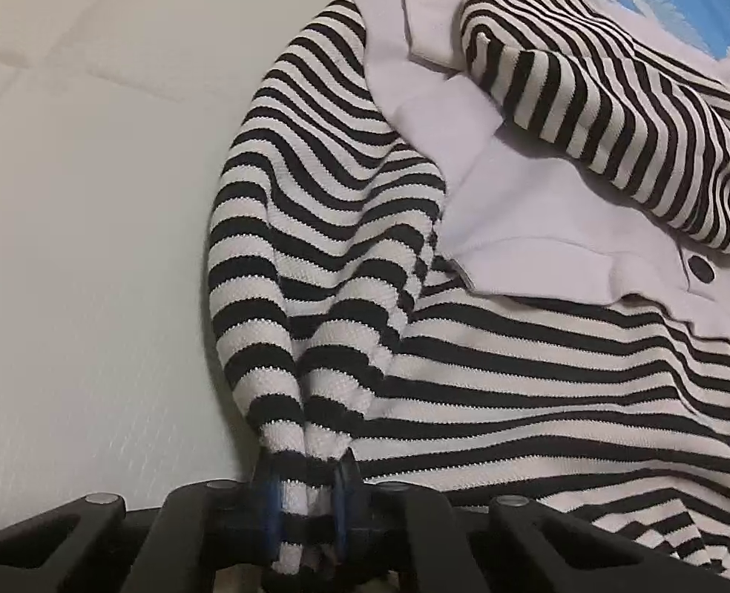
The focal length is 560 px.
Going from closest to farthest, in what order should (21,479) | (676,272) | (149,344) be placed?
(21,479), (149,344), (676,272)

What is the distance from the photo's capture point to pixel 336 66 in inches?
9.42

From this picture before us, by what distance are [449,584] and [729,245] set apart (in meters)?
0.307

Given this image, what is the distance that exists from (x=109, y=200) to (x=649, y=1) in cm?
59.4

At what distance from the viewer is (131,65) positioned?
0.723ft

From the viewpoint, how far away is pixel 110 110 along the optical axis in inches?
8.16

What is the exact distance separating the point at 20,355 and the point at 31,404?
0.058ft

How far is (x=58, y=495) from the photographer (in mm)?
145

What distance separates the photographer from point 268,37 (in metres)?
0.255

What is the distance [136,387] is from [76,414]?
2.2 centimetres

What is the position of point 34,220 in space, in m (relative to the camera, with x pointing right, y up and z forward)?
(-0.122, 0.030, 0.178)

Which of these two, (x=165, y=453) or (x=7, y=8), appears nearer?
(x=165, y=453)

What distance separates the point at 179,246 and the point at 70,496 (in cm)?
9.7

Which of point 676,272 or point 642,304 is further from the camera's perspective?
point 676,272

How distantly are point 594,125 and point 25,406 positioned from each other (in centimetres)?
27.5

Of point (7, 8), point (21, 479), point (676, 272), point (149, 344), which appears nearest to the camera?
point (21, 479)

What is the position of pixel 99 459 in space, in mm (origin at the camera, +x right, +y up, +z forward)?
(-84, -52, 155)

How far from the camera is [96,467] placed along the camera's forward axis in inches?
6.06

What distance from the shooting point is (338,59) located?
243 millimetres

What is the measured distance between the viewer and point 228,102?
0.752 ft

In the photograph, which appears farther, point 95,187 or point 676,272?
point 676,272

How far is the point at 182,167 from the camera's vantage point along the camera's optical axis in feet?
0.683

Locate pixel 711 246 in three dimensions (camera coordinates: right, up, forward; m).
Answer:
(0.209, 0.032, 0.284)
